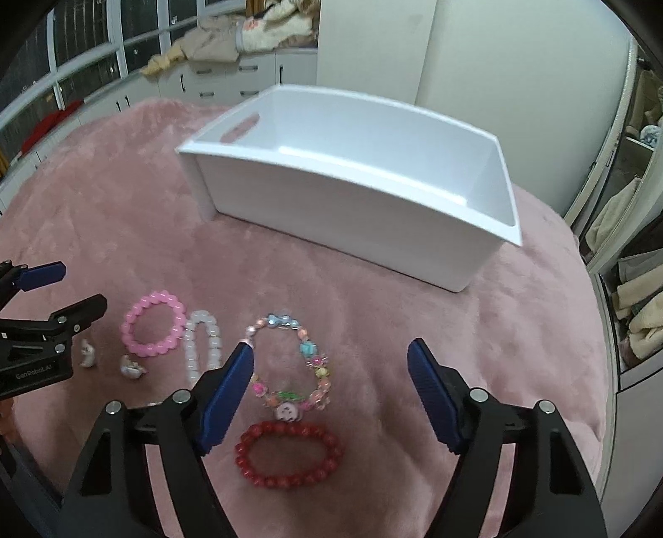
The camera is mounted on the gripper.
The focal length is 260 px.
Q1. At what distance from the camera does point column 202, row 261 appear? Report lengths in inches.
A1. The depth is 9.2 in.

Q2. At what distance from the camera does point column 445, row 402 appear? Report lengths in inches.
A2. The depth is 2.7 in.

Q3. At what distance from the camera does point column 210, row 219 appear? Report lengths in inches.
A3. The depth is 10.5 in.

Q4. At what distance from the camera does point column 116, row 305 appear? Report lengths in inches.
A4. The depth is 7.9 in.

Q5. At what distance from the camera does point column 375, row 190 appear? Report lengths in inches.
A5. The depth is 6.1 in.

